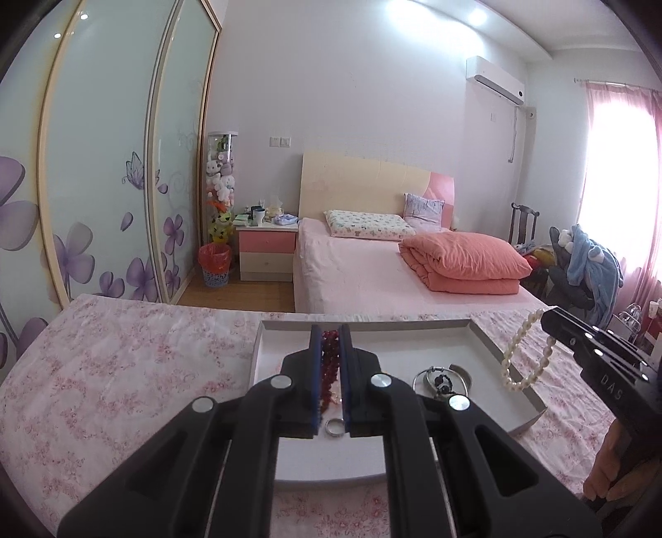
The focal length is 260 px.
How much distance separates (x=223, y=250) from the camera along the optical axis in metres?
1.86

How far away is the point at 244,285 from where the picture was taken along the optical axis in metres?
1.90

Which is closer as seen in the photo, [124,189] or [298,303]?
[124,189]

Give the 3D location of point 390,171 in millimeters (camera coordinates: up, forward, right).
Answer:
(869, 2074, 530)

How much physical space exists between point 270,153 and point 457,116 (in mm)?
1869

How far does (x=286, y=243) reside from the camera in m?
1.88

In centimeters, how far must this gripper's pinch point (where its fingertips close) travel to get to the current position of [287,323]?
19.9

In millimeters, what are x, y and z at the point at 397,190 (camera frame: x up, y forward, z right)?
(706, 2141, 605)

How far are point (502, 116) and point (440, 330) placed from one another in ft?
10.08

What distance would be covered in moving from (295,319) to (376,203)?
6.491 feet

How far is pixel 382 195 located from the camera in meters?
2.14

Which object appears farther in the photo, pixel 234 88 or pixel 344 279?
pixel 234 88

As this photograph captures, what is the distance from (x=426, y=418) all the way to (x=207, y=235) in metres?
2.28

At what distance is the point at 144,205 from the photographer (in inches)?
42.59

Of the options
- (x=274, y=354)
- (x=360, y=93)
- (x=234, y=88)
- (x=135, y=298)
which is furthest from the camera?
(x=360, y=93)

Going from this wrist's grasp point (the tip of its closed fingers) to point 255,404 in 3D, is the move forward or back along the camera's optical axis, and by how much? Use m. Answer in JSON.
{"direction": "back", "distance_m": 0.065}

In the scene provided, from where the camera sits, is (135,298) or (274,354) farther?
(135,298)

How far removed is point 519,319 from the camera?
16.95 inches

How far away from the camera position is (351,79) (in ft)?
5.72

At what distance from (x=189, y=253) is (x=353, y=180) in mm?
1484

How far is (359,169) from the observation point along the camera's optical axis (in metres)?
2.03

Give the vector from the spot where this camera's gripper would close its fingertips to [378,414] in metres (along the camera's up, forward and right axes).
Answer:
(-0.009, -0.063, 0.015)

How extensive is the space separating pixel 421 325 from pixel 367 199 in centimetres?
191.6

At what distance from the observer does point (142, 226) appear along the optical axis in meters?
1.09

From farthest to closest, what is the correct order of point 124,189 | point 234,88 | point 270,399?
point 234,88, point 124,189, point 270,399

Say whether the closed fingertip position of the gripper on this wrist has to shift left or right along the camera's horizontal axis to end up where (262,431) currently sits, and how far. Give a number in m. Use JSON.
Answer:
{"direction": "left", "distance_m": 0.017}

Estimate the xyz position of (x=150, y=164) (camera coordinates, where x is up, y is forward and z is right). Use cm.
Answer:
(56.9, 103.2, -96.7)
